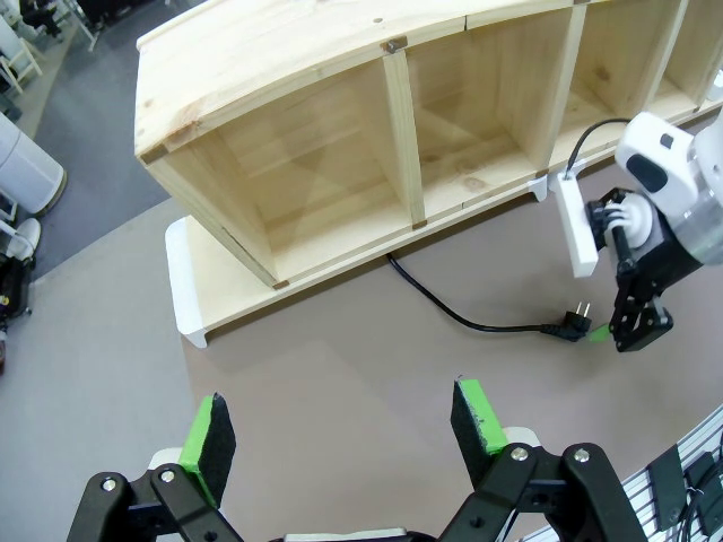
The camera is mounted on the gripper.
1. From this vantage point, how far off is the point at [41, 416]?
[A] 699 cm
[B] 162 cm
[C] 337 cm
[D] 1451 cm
B
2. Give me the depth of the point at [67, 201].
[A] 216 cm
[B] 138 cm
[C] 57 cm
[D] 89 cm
A
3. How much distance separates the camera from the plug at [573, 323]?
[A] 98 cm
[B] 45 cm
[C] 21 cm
B
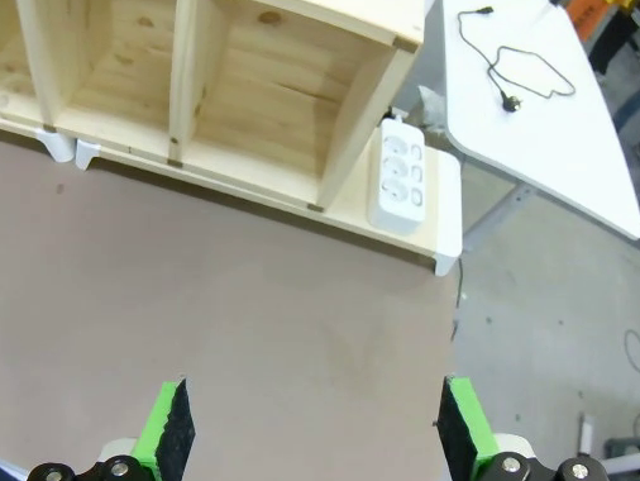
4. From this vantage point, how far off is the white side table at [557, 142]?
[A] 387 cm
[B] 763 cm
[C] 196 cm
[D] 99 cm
D
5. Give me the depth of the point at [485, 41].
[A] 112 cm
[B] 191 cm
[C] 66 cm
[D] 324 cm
A
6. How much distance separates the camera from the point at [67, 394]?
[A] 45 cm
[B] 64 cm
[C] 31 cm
A
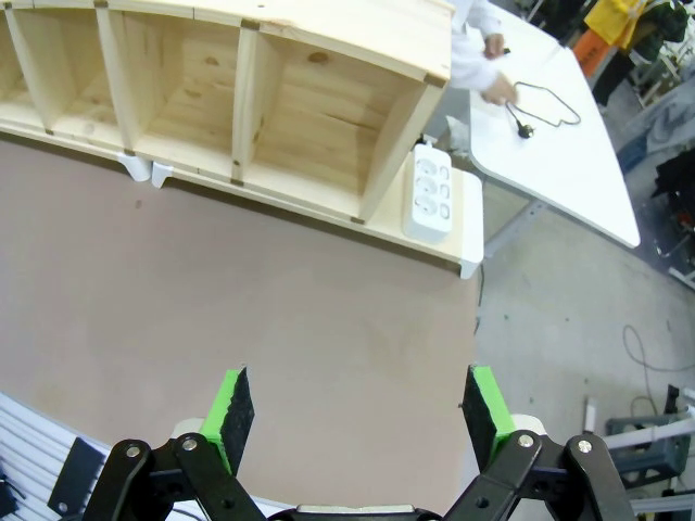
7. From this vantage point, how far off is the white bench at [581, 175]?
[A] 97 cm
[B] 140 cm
A
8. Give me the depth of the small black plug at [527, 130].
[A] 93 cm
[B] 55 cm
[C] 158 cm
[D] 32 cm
A
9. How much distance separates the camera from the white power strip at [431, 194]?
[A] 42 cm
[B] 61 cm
B
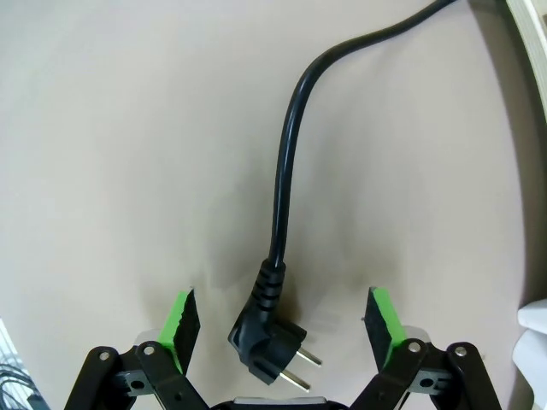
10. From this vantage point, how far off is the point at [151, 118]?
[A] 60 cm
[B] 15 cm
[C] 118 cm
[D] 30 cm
B
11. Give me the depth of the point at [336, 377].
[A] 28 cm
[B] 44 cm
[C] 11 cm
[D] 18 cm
D
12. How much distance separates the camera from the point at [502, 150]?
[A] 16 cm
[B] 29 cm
A
